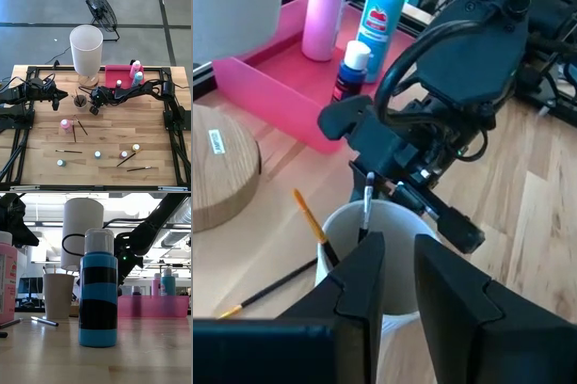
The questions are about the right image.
the surface at (444, 360) depth from viewpoint: 7.7cm
the surface at (376, 239) depth from viewpoint: 10.0cm
the surface at (267, 245) depth from viewpoint: 30.9cm
the surface at (463, 209) depth from viewpoint: 42.0cm
the surface at (443, 329) depth from viewpoint: 7.7cm
